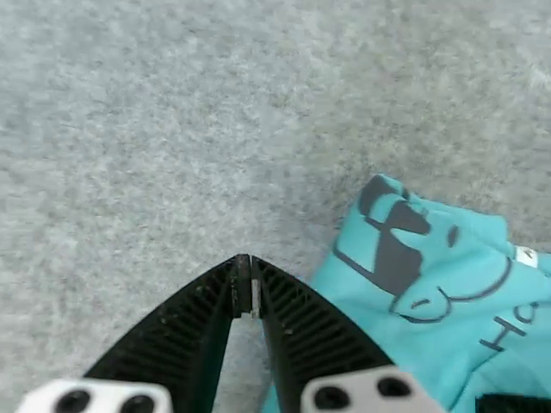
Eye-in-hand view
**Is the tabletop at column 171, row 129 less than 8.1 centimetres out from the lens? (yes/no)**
No.

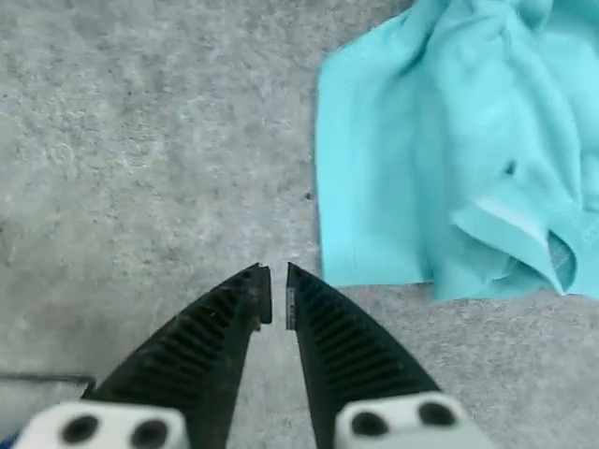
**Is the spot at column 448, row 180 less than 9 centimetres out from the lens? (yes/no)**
No.

